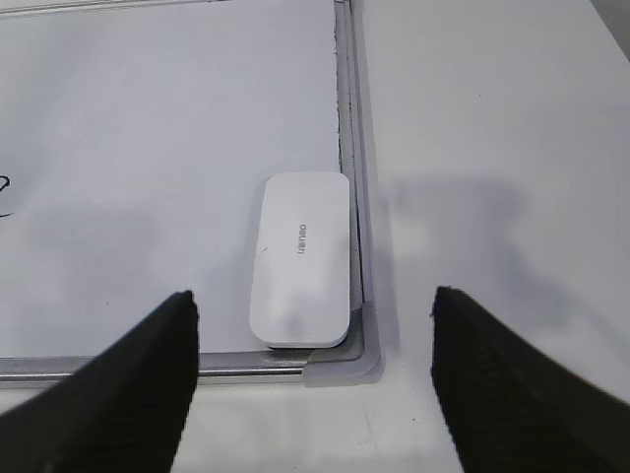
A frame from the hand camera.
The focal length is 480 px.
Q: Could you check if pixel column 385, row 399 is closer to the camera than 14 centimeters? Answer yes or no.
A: no
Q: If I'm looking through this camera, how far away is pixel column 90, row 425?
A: 6.9 centimeters
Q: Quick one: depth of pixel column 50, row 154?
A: 42.4 centimeters
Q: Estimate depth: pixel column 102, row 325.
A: 32.3 centimeters
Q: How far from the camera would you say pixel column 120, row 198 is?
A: 38.9 centimeters
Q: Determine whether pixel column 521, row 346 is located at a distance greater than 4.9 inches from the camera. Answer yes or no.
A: no
